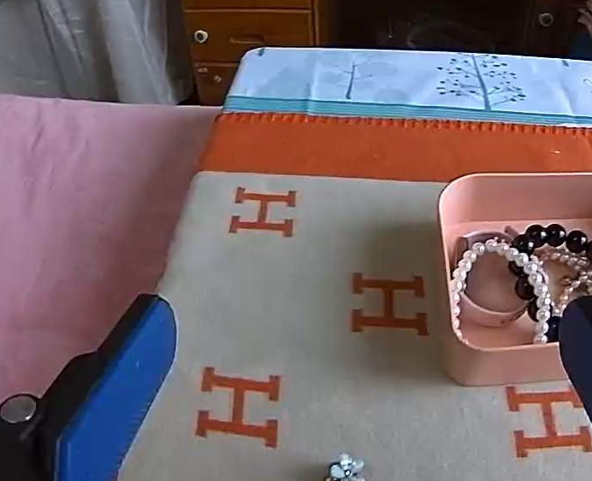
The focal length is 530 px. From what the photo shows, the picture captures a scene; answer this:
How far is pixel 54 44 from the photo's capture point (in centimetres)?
120.4

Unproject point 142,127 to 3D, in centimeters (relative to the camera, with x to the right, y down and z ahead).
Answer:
(-20.3, -14.1, 65.8)

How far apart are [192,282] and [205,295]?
0.015 meters

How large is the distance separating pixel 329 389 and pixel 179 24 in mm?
1243

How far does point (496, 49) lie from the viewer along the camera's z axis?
125.8 centimetres

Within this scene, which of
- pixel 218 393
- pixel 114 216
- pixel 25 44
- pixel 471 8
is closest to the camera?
pixel 218 393

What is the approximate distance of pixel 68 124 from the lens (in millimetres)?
680

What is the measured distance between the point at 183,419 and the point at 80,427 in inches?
8.81

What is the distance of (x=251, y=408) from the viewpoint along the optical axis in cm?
28.9

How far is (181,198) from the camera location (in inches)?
22.68

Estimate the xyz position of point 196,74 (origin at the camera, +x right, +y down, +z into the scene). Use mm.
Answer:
(-271, -430, 1330)

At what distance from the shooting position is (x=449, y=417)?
27.2 cm

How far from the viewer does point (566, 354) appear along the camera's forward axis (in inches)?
4.15

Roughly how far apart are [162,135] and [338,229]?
0.365m

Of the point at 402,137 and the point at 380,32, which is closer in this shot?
the point at 402,137

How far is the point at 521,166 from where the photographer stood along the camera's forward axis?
15.24 inches

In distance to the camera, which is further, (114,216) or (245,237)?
(114,216)

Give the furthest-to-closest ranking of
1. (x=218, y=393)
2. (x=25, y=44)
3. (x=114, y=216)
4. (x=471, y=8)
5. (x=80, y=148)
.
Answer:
1. (x=471, y=8)
2. (x=25, y=44)
3. (x=80, y=148)
4. (x=114, y=216)
5. (x=218, y=393)

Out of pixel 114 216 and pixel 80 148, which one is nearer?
pixel 114 216

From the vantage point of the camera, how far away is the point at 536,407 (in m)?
0.267

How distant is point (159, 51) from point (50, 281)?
0.965 metres

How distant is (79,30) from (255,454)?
1.220 metres

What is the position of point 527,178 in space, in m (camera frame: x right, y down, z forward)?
(0.151, -0.038, 0.319)
